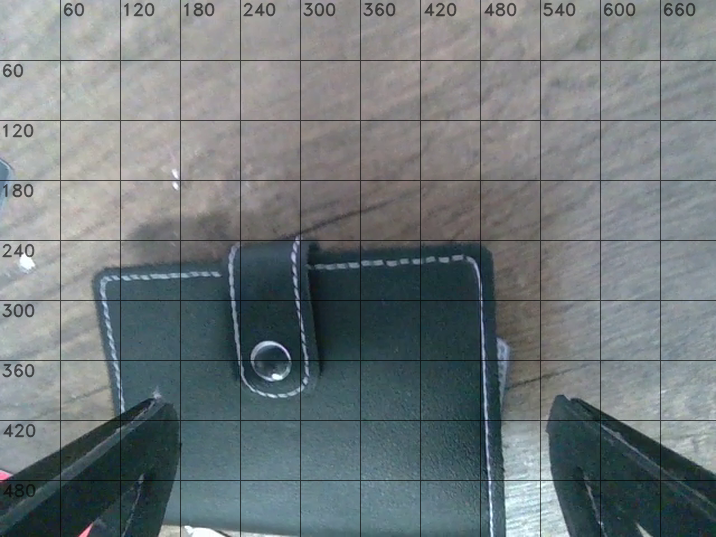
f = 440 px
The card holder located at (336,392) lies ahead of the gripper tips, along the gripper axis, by 1.3 centimetres.
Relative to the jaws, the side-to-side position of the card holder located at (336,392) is 0.6 centimetres to the left.
